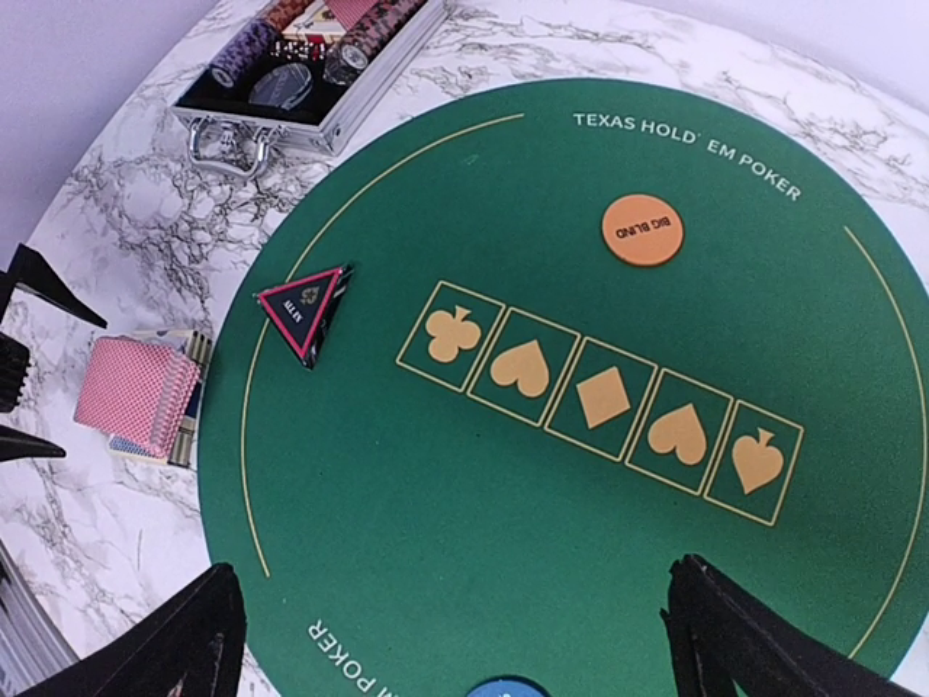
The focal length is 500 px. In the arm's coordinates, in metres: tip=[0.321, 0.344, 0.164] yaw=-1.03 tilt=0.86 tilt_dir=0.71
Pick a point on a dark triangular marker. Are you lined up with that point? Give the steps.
Dark triangular marker: at (305, 314)
Where the gripper would land, going straight down: (516, 562)
Error right in the picture ≈ -0.118 m
Error up in the picture ≈ 0.142 m
Picture right, in the arm's axes = (cos(yaw), sin(yaw)) = (cos(-1.03), sin(-1.03)) = (0.515, -0.857)
Picture up, in the arm's axes = (-sin(yaw), cos(yaw)) = (0.857, 0.515)
Move = error right × picture right + error up × picture up = -0.118 × (0.515, -0.857) + 0.142 × (0.857, 0.515) = (0.061, 0.174) m
Goal = tip + move = (0.321, 0.344) + (0.061, 0.174) = (0.382, 0.518) m
Length of the move = √(0.061² + 0.174²) = 0.184 m
Lined up (within 0.02 m)? 0.184 ≥ 0.02, so no
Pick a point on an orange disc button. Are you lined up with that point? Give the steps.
Orange disc button: at (642, 231)
Where the gripper would land, going straight down: (516, 562)
Error right in the picture ≈ 0.086 m
Error up in the picture ≈ 0.177 m
Picture right, in the arm's axes = (cos(yaw), sin(yaw)) = (cos(-1.03), sin(-1.03)) = (0.515, -0.857)
Picture up, in the arm's axes = (-sin(yaw), cos(yaw)) = (0.857, 0.515)
Move = error right × picture right + error up × picture up = 0.086 × (0.515, -0.857) + 0.177 × (0.857, 0.515) = (0.196, 0.017) m
Goal = tip + move = (0.321, 0.344) + (0.196, 0.017) = (0.517, 0.361) m
Length of the move = √(0.196² + 0.017²) = 0.197 m
Lined up (within 0.02 m)? 0.197 ≥ 0.02, so no
